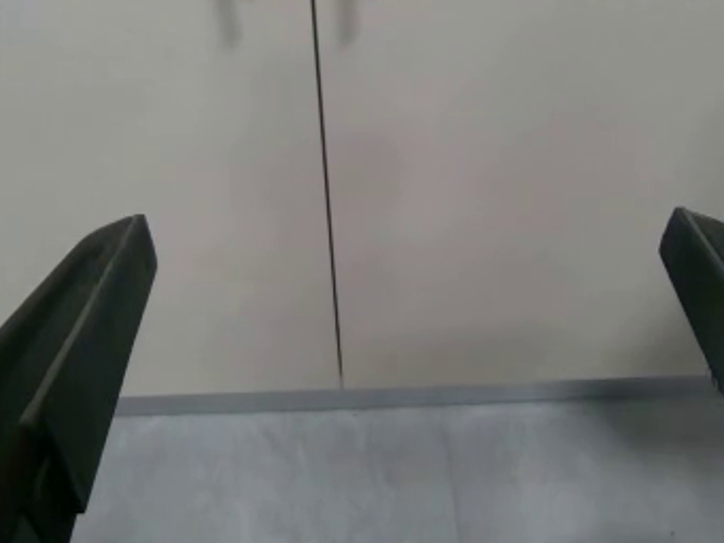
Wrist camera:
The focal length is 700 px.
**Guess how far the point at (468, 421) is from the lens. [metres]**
0.825 m.

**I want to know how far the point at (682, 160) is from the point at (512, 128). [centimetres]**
Estimated: 14.7 cm.

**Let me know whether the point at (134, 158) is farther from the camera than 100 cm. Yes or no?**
No.

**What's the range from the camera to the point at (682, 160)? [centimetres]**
Depth: 55.7 cm.

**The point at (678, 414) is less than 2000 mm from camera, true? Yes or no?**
Yes.

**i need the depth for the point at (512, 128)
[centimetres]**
Around 52.9 cm.

